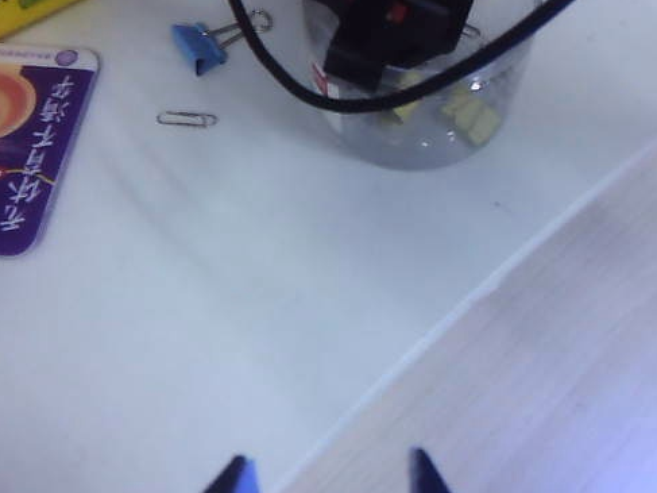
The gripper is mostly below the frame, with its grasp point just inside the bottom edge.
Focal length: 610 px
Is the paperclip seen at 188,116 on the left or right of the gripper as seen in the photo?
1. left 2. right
1. left
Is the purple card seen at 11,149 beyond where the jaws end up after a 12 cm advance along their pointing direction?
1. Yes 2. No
1. Yes
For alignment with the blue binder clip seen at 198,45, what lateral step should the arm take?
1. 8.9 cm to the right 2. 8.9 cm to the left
2. 8.9 cm to the left
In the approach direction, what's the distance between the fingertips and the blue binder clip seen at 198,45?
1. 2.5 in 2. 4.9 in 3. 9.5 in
3. 9.5 in
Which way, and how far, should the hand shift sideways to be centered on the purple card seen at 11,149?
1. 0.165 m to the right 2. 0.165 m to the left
2. 0.165 m to the left
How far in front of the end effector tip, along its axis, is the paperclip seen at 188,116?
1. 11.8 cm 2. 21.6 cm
2. 21.6 cm
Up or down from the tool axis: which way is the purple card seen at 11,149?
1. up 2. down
2. down
